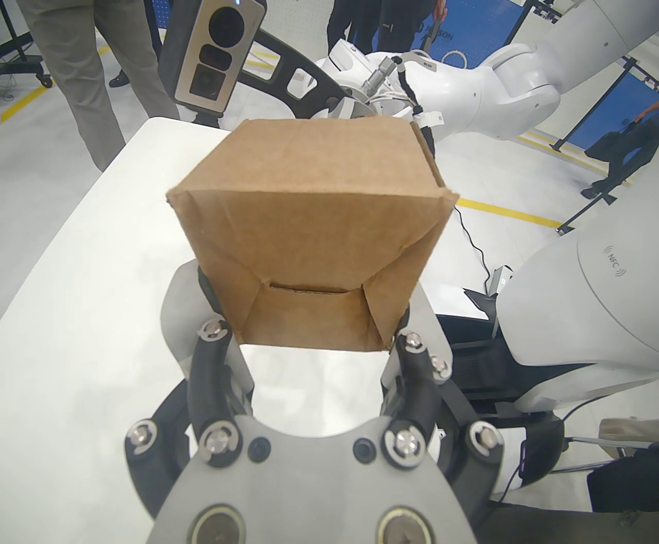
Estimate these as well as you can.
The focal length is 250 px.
Operator: Report the point-to-point distance between the carton at 309,205 and the spot at 579,197. Use a full sentence.
Robot: In the real scene, the carton at 309,205 and the spot at 579,197 are separated by 364.4 centimeters, point to point.
Operator: Are the camera and the carton at 309,205 separated by more than 4 centimeters? Reply YES or NO.
Robot: YES
Operator: For the spot at 533,180 and the spot at 246,440, how much farther from the camera is the first? Use a full sentence.
Robot: Relative to the camera, the spot at 533,180 is deeper than the spot at 246,440 by 223.1 centimeters.
Operator: From the camera, how far is the spot at 79,145? Use a full sentence.
Robot: The distance between the camera and the spot at 79,145 comes out to 129.8 centimeters.
